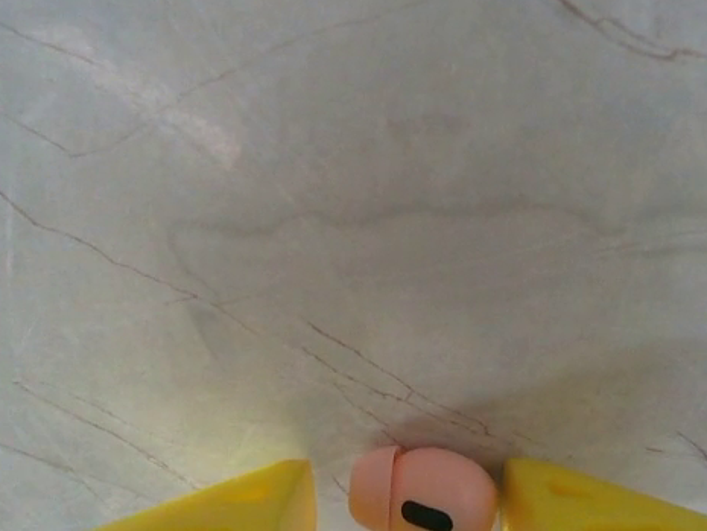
<question>Where along the depth axis is the surface at x=298, y=195, counting from the camera? Report lengths in inches.</question>
<answer>2.7 inches</answer>
<question>Along the viewing direction, how far away is the pink earbud at pixel x=426, y=504? Report lengths in inches.</question>
<answer>3.2 inches</answer>
<question>Please determine how far apart the surface at x=84, y=367 and the pink earbud at pixel x=426, y=504 are. Report lengths in inches.</question>
<answer>2.1 inches</answer>
<question>Depth reading at the surface at x=469, y=460? Report lengths in inches.</question>
<answer>3.4 inches</answer>
<question>Checking: how far is the surface at x=435, y=315 from my camera right now? Report lengths in inches.</question>
<answer>3.0 inches</answer>
<question>camera to the surface at x=295, y=422 distance pls
Report lengths in inches.</question>
<answer>3.5 inches</answer>
